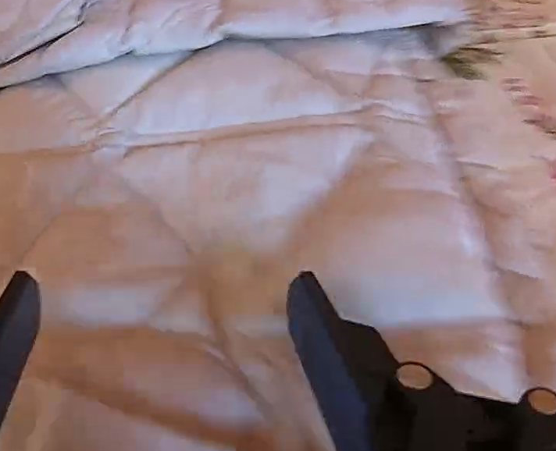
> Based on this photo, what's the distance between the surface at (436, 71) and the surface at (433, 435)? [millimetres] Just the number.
194
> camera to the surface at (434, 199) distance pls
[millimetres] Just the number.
154
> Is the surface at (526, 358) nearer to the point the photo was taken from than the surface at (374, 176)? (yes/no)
Yes
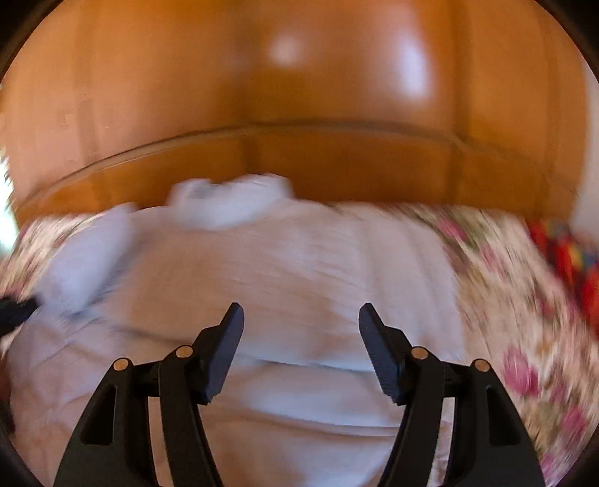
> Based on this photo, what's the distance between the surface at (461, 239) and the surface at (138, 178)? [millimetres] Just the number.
634
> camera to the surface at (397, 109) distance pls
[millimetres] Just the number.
314
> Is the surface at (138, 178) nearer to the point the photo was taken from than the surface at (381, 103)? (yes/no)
No
